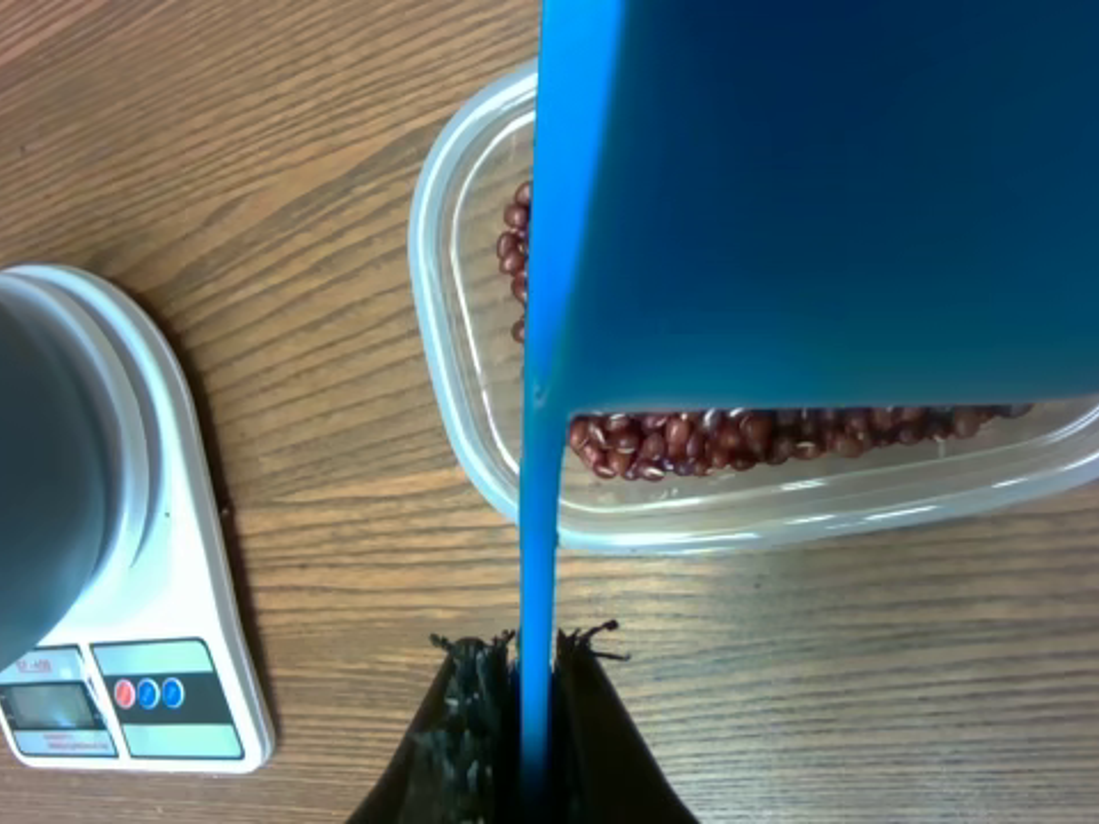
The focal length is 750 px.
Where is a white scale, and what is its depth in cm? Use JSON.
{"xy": [131, 696], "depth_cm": 31.3}
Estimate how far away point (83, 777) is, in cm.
35.7
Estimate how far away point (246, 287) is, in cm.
29.1
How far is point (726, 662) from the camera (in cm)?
24.0
